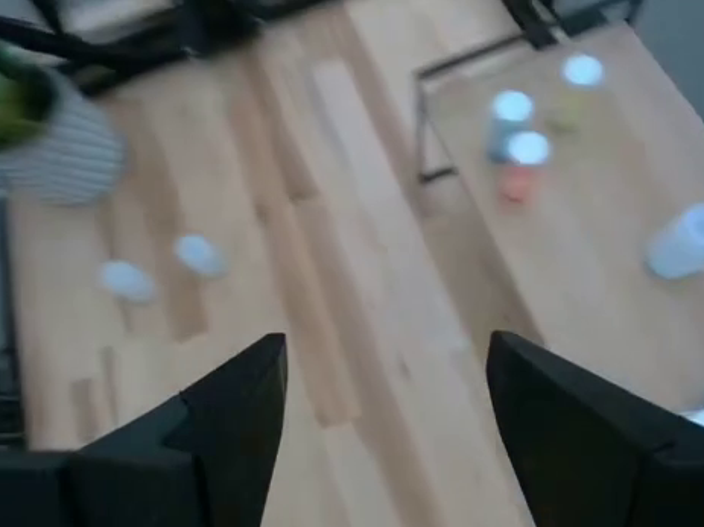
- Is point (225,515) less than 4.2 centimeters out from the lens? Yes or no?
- no
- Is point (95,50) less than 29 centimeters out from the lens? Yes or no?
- no
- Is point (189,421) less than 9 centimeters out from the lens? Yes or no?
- yes
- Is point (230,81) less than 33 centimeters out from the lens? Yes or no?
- no
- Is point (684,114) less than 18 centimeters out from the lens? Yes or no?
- no
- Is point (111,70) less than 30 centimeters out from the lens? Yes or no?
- no
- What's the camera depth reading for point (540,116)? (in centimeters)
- Roughly 42.7 centimeters.
